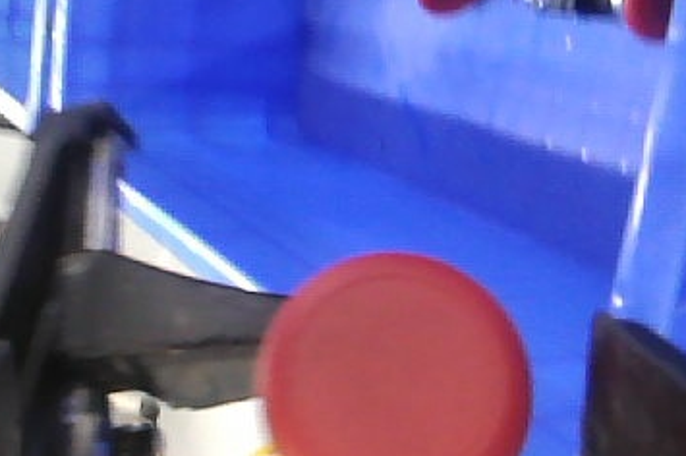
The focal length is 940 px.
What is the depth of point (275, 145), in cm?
55.6
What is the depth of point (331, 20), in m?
0.552
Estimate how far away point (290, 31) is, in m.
0.574
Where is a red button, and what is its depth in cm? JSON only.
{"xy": [393, 366], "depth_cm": 11.8}
